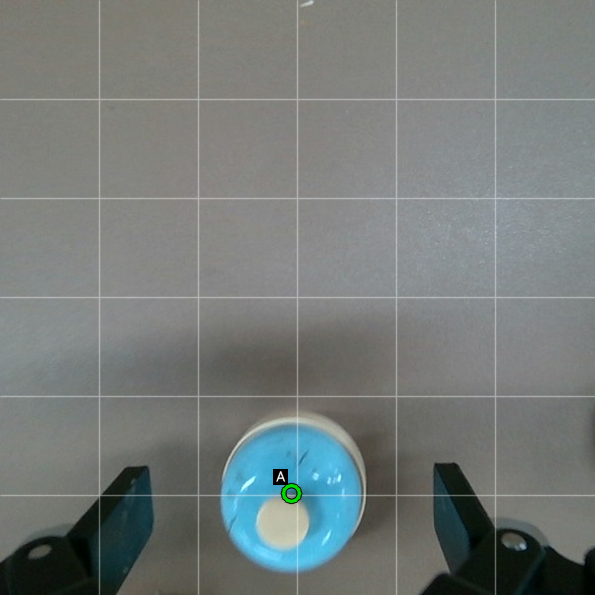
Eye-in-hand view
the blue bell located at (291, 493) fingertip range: 0.019 m
